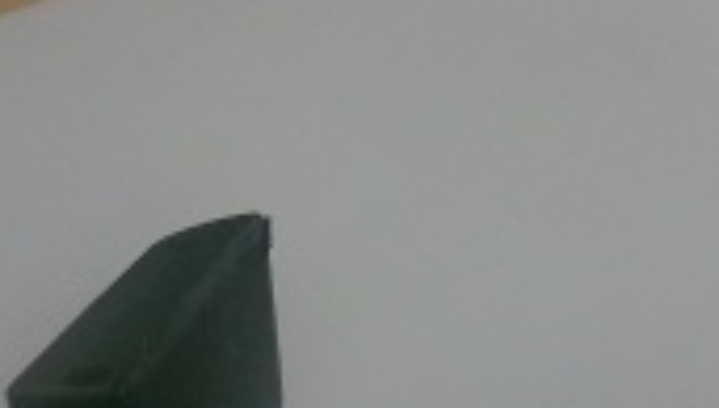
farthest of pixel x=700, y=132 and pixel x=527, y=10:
pixel x=527, y=10
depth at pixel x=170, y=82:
14.3 in
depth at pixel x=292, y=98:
13.8 in
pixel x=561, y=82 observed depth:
13.8 in
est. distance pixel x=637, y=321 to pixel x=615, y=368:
0.8 in
